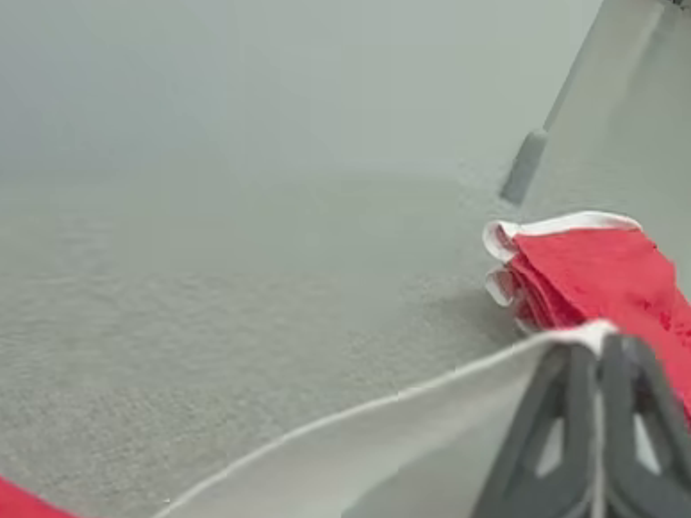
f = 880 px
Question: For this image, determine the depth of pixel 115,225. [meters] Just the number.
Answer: 0.451

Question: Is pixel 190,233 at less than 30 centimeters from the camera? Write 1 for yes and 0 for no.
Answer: 0

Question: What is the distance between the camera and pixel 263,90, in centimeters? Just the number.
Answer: 90.8

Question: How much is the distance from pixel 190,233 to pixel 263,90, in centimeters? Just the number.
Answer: 46.8

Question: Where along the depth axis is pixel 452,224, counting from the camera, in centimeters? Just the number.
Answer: 57.9

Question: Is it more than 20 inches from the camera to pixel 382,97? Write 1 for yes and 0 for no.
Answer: 1

